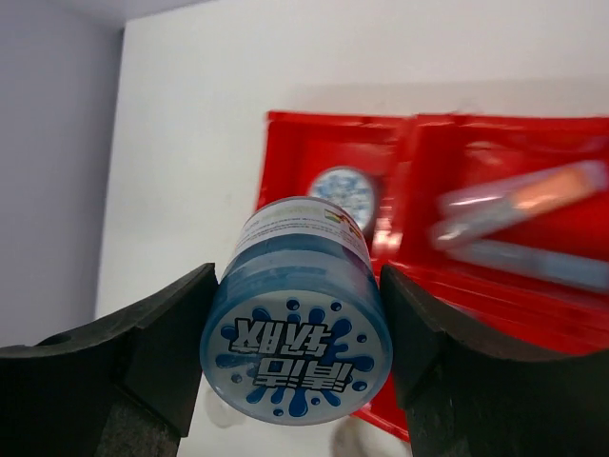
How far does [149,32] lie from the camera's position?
0.59 meters

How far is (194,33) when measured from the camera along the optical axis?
528 millimetres

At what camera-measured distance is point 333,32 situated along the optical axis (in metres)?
0.40

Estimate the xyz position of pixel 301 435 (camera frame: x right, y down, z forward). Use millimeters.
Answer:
(-13, 236, 418)

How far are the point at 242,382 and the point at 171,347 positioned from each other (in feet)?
0.09

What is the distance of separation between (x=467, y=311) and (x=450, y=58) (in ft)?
0.74

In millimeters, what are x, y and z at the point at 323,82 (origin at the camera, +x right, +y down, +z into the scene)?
(11, -158, 411)

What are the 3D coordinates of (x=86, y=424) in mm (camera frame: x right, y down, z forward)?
(-40, 35, 65)

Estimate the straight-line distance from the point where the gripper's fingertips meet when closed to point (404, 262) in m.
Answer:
0.16

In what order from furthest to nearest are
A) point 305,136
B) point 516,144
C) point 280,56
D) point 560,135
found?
1. point 280,56
2. point 305,136
3. point 516,144
4. point 560,135

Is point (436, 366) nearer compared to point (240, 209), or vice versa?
point (436, 366)

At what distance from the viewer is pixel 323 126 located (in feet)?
1.07

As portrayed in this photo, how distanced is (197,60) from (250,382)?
517 millimetres

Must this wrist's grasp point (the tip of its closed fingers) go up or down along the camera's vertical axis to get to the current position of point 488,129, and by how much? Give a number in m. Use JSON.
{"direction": "up", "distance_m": 0.086}

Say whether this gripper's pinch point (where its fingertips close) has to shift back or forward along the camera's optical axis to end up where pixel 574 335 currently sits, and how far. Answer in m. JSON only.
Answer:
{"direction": "forward", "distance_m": 0.076}

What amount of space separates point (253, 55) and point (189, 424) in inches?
17.65

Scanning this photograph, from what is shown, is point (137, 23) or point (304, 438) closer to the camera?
point (304, 438)

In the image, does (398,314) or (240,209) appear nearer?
(398,314)

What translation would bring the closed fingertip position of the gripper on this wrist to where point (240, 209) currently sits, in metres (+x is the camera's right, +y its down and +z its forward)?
(-0.086, -0.039, 0.325)

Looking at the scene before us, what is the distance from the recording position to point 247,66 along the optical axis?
0.47 metres

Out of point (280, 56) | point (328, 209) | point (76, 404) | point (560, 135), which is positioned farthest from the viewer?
point (280, 56)

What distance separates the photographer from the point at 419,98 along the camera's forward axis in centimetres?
35.2

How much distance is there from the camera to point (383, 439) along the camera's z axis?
14.39 inches

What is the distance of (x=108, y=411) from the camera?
0.07 m

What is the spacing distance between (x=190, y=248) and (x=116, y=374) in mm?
470

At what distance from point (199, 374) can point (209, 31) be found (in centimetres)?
51.3

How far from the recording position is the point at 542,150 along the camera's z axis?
28.3 centimetres
